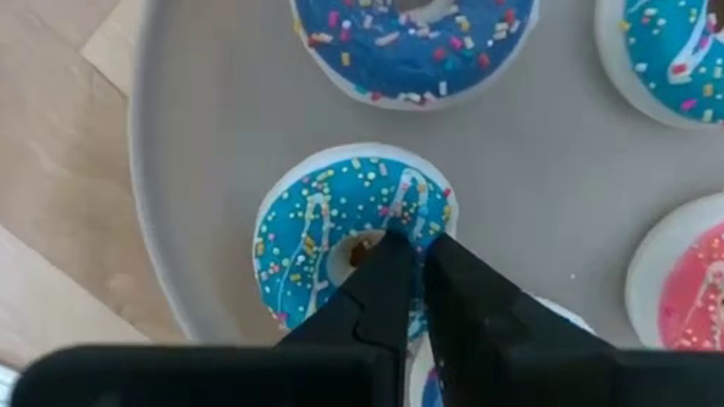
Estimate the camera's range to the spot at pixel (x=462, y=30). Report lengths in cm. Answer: The camera is 8.7 cm from the spot at pixel (x=462, y=30).
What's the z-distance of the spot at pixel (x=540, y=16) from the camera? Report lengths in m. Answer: About 0.102 m from the camera.
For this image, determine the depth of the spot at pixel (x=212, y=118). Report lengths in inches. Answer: 4.1 in or so.
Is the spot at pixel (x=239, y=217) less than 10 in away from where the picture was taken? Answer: Yep
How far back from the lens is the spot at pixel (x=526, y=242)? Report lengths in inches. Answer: Looks like 4.7 in.
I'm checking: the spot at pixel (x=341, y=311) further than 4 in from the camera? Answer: Nope
